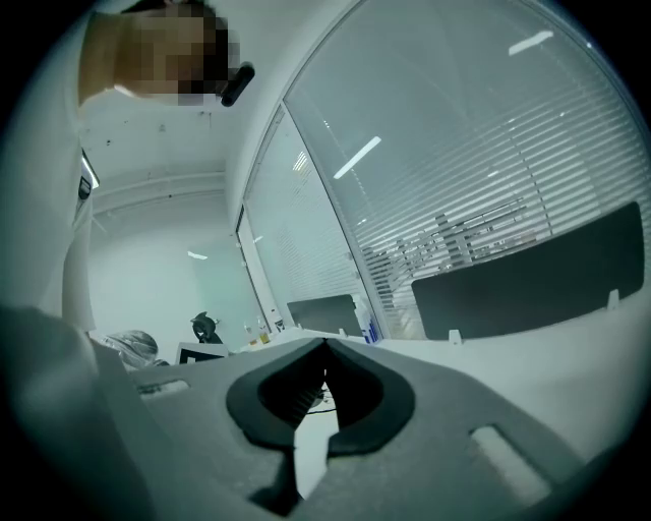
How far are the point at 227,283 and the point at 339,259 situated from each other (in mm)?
1975

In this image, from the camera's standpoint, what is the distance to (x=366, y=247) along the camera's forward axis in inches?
24.57

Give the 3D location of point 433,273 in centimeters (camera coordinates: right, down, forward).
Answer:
(34.6, 4.4, 43.9)

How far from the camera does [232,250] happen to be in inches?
83.13

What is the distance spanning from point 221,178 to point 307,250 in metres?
2.445

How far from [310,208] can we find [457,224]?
659 millimetres

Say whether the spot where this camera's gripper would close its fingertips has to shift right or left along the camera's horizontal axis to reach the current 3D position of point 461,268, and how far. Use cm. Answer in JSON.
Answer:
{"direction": "right", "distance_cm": 40.0}

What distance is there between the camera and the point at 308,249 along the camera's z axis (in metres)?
0.889

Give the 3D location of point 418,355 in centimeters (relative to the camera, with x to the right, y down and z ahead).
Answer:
(31.6, 33.2, 43.6)

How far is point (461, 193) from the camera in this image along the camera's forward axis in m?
0.339

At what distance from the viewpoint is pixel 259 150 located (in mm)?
1067

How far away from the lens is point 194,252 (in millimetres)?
1844

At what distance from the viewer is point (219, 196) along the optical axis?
7.143 ft

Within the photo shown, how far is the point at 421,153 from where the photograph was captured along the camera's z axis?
384 millimetres

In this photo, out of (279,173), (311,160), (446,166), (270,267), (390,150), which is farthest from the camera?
(270,267)

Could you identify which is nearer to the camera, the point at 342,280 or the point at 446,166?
the point at 446,166

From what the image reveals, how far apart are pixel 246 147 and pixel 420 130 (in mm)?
1581

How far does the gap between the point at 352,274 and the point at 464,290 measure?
0.438 m

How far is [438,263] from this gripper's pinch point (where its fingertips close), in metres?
0.483

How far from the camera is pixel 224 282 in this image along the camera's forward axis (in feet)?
6.435

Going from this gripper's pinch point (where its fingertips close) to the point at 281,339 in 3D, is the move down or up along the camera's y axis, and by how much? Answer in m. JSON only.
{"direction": "down", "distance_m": 0.553}

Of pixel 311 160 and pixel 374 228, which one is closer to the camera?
pixel 374 228

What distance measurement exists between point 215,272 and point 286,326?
4.669 feet

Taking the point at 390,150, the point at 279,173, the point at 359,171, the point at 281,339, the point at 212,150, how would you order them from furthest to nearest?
the point at 212,150
the point at 281,339
the point at 279,173
the point at 359,171
the point at 390,150

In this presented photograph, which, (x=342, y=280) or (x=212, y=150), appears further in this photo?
(x=212, y=150)

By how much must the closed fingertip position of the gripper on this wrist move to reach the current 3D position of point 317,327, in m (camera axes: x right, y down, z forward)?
(-0.055, 0.400, 0.874)

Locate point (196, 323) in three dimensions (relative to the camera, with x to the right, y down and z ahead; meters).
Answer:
(-0.844, 0.411, 0.780)
